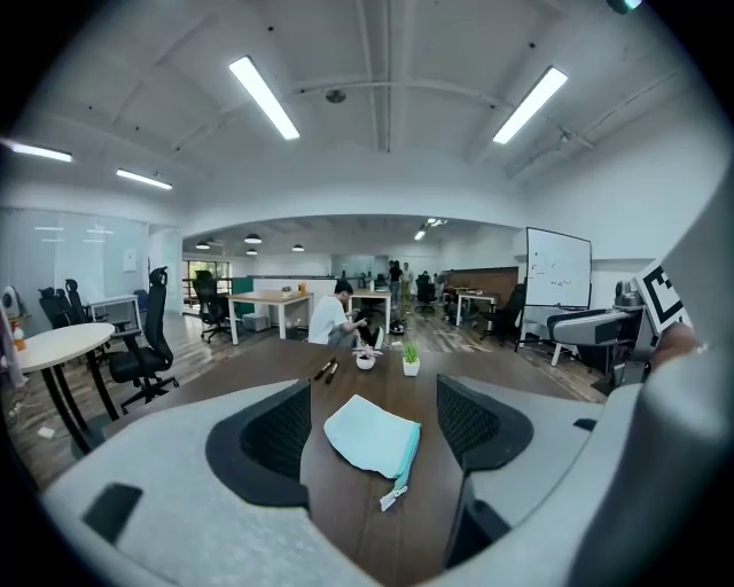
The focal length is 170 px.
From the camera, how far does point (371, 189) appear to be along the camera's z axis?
8.968 feet

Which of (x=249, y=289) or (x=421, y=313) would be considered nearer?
(x=249, y=289)

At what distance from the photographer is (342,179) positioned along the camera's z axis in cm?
273.7

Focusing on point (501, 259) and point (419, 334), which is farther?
point (501, 259)

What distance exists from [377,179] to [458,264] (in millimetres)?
3826

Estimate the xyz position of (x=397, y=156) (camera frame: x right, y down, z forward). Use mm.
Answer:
(419, -2480, 2625)

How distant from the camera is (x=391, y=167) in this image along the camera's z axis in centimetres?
266.5

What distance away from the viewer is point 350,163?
2686 mm

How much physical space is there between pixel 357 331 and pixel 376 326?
4.982 feet

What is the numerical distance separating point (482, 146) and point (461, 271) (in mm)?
3898

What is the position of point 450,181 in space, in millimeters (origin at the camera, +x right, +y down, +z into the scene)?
(1355, -2008, 2631)

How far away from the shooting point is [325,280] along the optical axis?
296.0 cm

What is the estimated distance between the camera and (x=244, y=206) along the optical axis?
9.484ft

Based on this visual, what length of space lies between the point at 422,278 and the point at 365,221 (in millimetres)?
2522

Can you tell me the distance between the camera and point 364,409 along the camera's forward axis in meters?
0.336

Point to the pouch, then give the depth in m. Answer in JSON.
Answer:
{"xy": [374, 437], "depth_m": 0.285}

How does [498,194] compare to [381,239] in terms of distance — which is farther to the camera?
[381,239]

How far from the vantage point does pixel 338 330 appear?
1.847 meters
